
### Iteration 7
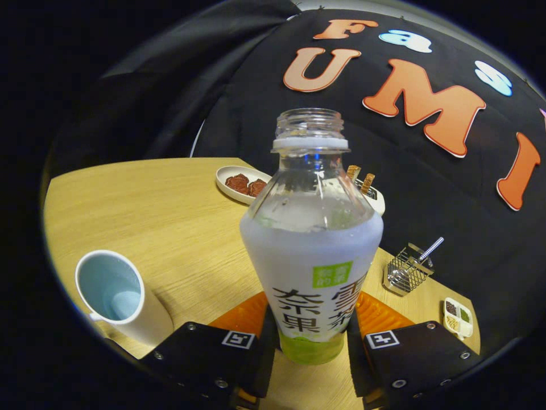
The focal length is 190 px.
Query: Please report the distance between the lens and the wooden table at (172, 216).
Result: 12.8 inches
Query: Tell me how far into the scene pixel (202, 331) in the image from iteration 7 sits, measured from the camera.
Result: 2.8 inches
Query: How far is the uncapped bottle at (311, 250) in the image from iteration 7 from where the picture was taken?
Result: 2.3 inches

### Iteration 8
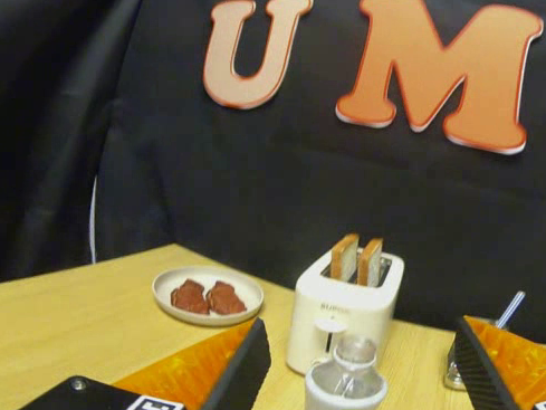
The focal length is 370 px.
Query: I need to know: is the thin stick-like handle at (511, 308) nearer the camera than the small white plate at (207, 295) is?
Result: Yes
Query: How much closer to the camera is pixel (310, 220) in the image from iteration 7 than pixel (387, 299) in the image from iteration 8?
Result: 12.9 inches
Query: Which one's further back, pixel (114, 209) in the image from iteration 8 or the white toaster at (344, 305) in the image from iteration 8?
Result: Pixel (114, 209) in the image from iteration 8
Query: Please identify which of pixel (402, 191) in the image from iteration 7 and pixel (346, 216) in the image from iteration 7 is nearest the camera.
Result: Pixel (346, 216) in the image from iteration 7
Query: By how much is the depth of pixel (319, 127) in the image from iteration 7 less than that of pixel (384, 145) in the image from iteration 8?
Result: 20.6 inches
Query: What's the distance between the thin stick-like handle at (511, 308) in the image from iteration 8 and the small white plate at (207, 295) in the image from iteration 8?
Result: 18.1 inches
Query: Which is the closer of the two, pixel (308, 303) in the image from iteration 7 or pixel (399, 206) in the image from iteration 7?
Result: Pixel (308, 303) in the image from iteration 7
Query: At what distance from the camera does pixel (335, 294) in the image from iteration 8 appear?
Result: 15.5 inches
